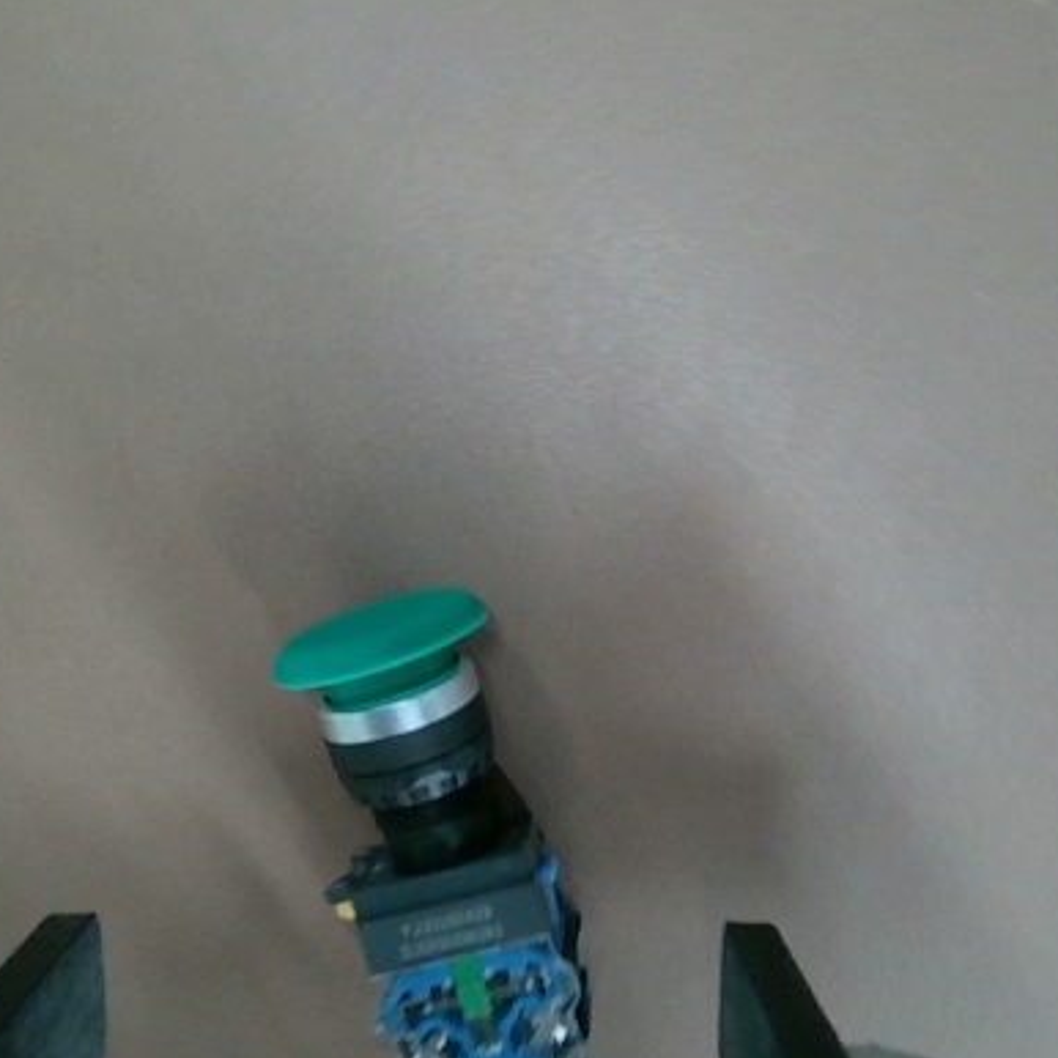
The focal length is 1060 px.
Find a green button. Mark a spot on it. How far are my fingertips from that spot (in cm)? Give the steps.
Where the fingertips would meet: at (422, 949), depth ≈ 16.4 cm
Green button: at (379, 653), depth ≈ 17.1 cm
Ahead = object depth − fingertip depth = 17.1 − 16.4 = 0.7 cm
Right of the fingertips ≈ -0.7 cm
Down from the fingertips ≈ -4.5 cm
Straight-line distance = √(ahead² + right² + down²) = √(0.7² + (-0.7)² + (-4.5)²) = 4.6 cm
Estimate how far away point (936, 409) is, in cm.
18.9
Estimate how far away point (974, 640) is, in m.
0.191
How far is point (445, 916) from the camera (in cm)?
17.8
